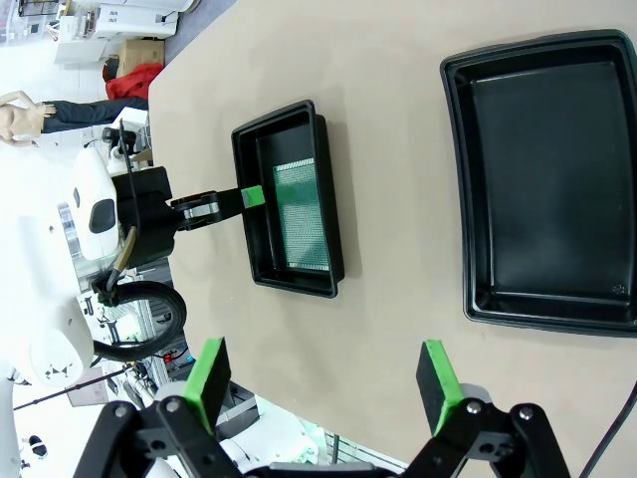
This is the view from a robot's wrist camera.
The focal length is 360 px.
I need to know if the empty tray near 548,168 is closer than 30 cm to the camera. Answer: Yes.
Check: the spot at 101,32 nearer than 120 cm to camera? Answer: No.
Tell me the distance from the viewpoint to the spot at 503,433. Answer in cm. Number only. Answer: 8.0
